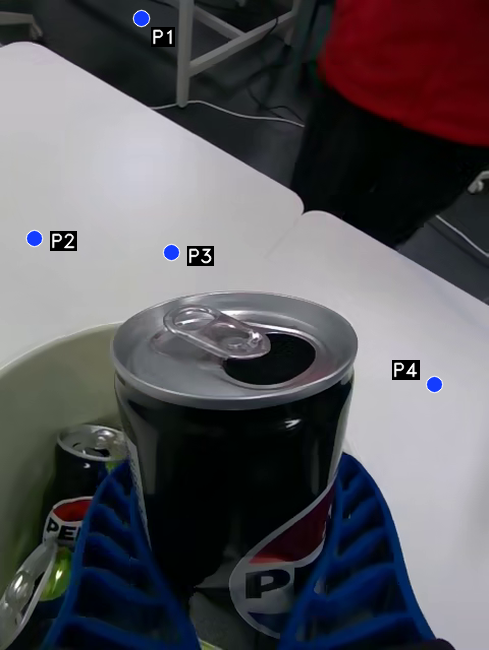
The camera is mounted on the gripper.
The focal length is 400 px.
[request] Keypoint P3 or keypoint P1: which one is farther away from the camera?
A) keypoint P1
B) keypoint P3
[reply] A
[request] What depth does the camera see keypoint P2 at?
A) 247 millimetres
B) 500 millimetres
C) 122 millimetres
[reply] B
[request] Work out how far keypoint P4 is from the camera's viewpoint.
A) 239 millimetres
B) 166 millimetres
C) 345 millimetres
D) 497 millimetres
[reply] D
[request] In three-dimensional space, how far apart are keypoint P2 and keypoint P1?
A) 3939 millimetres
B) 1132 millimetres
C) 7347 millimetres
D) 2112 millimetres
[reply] D
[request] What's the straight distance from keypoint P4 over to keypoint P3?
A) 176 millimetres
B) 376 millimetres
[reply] B
